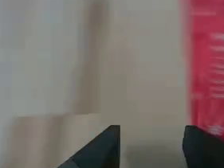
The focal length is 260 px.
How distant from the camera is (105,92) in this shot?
0.126 m

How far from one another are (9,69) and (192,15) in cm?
10.2

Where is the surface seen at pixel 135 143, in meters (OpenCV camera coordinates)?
(0.010, 0.026, 0.111)

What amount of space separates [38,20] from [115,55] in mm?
55

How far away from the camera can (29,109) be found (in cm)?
12.9

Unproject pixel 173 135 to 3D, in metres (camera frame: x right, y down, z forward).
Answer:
(0.027, 0.022, 0.109)

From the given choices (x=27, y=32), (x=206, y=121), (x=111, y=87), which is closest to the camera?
(x=206, y=121)

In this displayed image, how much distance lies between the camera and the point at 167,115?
0.375ft

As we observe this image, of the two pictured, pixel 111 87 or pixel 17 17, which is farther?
pixel 17 17

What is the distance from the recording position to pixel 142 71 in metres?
0.128

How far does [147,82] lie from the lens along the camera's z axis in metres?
0.124

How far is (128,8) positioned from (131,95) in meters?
0.056

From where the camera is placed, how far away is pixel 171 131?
110mm

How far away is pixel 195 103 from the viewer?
0.367 ft

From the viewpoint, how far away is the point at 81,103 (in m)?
0.125

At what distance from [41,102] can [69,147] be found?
0.029 metres

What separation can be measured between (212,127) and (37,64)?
0.094 m

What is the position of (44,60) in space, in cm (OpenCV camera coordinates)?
(-3.6, -1.3, 14.2)

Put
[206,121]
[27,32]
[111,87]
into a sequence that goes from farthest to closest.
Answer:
[27,32]
[111,87]
[206,121]

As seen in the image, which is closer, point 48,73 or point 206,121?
point 206,121

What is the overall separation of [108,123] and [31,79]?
49mm

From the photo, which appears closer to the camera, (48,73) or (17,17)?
(48,73)

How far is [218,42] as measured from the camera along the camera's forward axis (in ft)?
0.401
